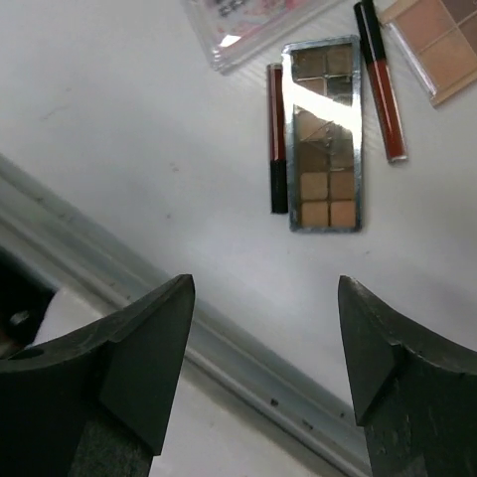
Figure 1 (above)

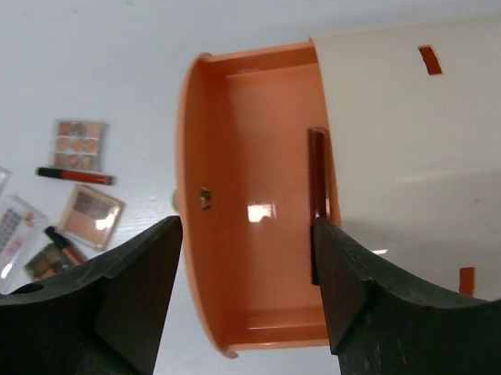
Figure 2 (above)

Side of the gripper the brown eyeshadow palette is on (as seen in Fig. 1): right
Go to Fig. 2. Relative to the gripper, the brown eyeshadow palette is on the left.
